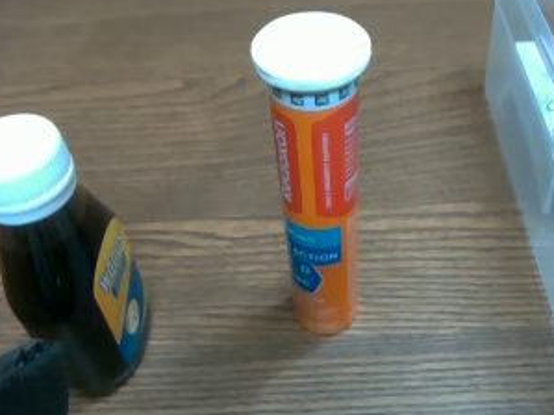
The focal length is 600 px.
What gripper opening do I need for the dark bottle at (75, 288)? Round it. ~4 centimetres.
